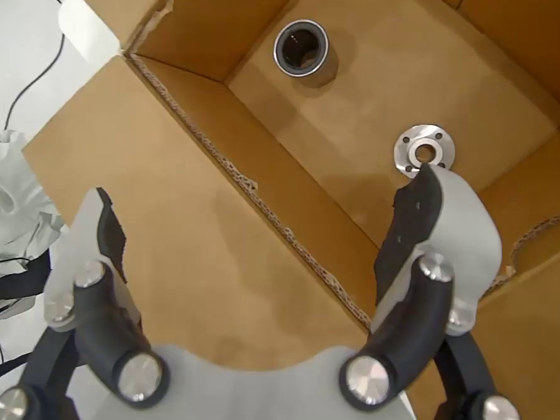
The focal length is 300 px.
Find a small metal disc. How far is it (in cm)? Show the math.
Location: (420, 136)
Edges: (394, 156), (452, 141)
Size in pixels = √((452 - 394)² + (156 - 141)²) = 60 px
Actual size ≈ 5.9 cm
Depth = focal length · actual size / size in pixels = 300 · 5.9 / 60 = 29.5 cm
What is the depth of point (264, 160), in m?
0.28
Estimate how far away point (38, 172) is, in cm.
24.8
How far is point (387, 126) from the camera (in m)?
0.32
